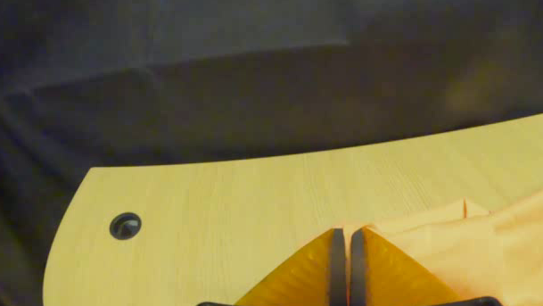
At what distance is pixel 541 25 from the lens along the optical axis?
30.6 centimetres

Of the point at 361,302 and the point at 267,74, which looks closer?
the point at 361,302

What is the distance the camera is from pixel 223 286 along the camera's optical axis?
0.284m

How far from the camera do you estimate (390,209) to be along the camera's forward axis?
33.7 cm

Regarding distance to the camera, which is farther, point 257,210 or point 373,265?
point 257,210

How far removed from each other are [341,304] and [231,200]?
32.1 centimetres

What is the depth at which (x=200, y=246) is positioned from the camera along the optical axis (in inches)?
13.12

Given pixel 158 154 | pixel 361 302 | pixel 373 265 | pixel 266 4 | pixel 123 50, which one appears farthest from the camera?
pixel 158 154

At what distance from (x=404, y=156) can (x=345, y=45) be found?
0.709 feet

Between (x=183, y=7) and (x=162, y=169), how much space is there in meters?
0.289

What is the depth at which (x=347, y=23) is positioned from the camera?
354 millimetres

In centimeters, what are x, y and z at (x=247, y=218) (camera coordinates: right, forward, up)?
(-3.4, 36.5, -9.6)

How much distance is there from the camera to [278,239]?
12.99 inches

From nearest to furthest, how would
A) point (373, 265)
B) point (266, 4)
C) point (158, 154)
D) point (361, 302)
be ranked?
point (361, 302) → point (373, 265) → point (266, 4) → point (158, 154)

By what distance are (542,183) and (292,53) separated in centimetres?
45.3

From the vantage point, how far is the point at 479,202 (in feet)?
0.997

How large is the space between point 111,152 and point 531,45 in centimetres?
85.3

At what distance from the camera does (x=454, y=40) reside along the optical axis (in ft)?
1.151

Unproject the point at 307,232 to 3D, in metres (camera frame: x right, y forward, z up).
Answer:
(0.038, 0.332, -0.109)

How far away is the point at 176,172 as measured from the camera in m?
0.453

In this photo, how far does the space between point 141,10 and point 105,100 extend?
7.14 inches

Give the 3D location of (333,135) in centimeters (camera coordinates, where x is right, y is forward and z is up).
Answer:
(10.1, 45.9, 3.3)

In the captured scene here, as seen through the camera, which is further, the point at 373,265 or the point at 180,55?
the point at 180,55
